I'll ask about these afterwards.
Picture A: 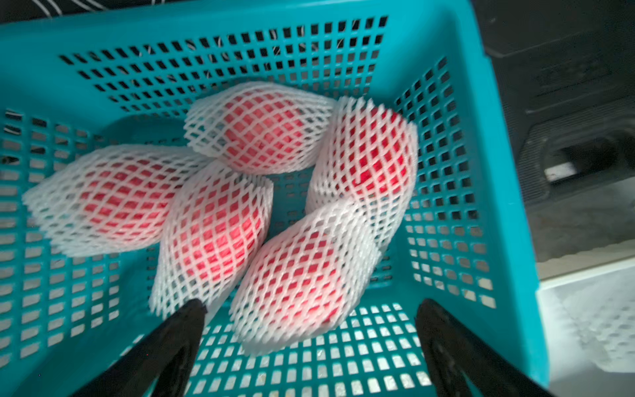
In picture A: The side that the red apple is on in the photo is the left.
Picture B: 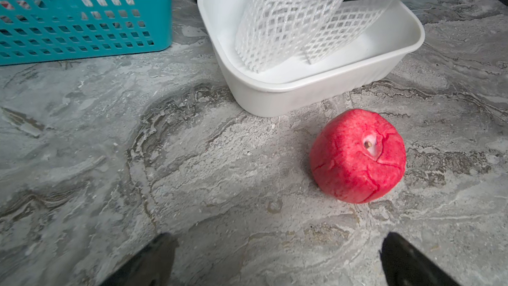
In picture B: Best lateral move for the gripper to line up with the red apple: right.
